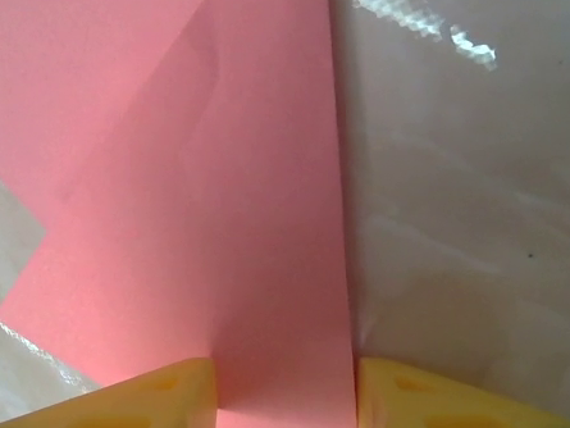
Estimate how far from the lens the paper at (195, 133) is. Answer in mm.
90 millimeters
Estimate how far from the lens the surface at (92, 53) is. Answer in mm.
95 millimeters
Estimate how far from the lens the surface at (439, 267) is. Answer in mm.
79 millimeters
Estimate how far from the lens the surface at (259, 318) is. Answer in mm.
99 millimeters
